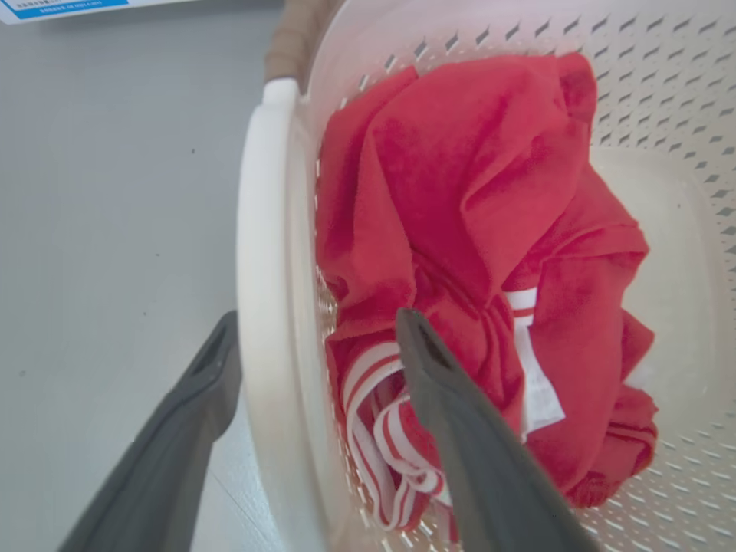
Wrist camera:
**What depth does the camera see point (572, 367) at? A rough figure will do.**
161 millimetres

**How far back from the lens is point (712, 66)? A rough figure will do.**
181 millimetres

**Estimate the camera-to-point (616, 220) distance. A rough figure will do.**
163 millimetres

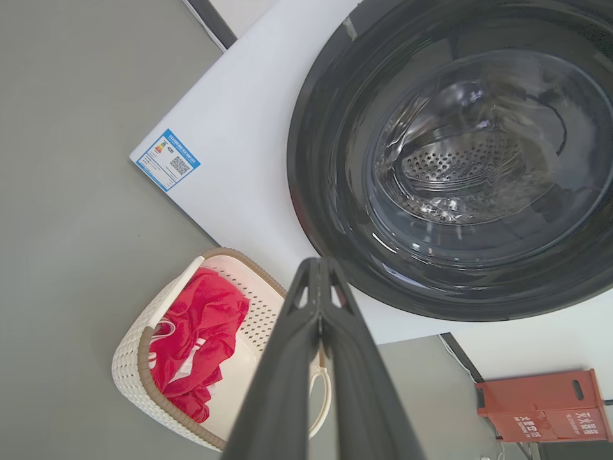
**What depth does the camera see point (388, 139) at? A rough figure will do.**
420 millimetres

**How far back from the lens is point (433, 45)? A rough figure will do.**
310 millimetres

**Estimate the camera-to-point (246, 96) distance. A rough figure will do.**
412 millimetres

